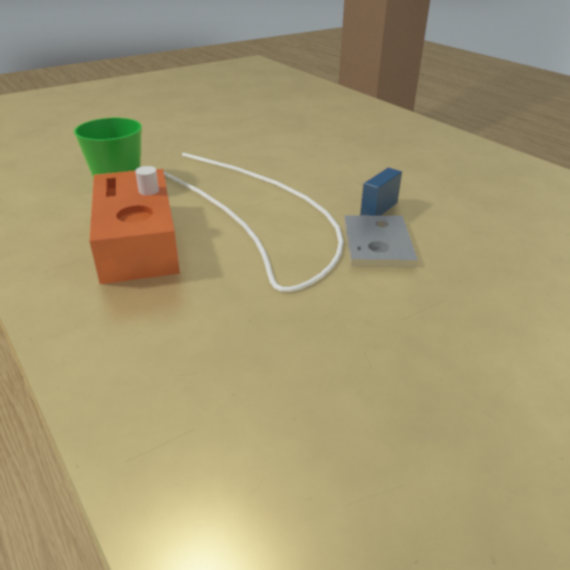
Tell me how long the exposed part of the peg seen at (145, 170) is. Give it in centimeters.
2.5 cm.

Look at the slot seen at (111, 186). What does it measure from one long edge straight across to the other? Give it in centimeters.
1.1 cm.

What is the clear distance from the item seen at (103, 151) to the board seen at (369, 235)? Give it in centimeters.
28.3 cm.

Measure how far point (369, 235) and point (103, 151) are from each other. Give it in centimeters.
34.6 cm.

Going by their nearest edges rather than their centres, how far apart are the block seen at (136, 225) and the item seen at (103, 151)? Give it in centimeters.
4.7 cm.

